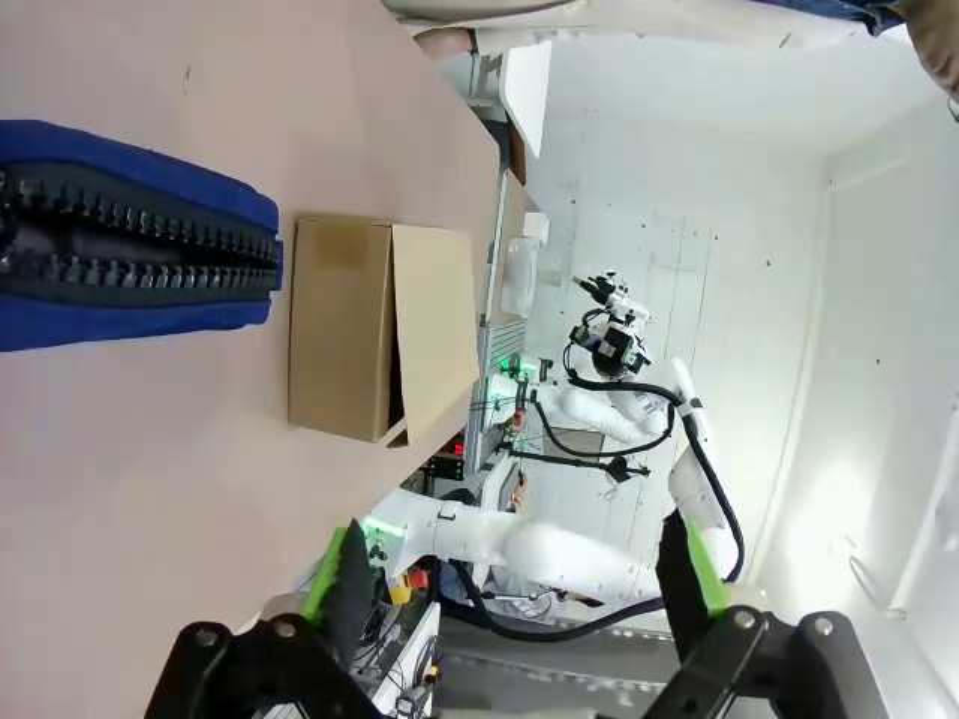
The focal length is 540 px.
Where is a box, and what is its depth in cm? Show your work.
Location: (384, 310)
Endpoints: (381, 439), (388, 222)
Size in the image = sqrt((388 - 381)**2 + (439 - 222)**2) = 217 px
Physical size ~ 18.2 cm
Distance from the camera = focal length * physical size / size in the image = 540 * 18.2 / 217 = 45.3 cm
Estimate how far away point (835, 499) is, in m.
2.49
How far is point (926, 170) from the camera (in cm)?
172.5
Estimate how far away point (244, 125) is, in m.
0.33
